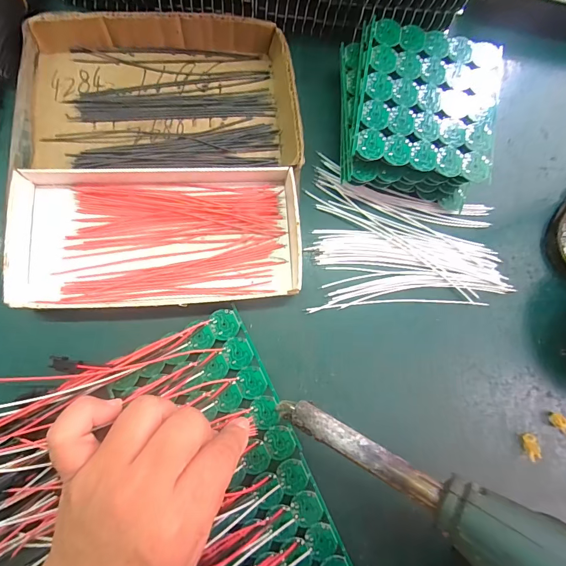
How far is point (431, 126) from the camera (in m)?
0.245
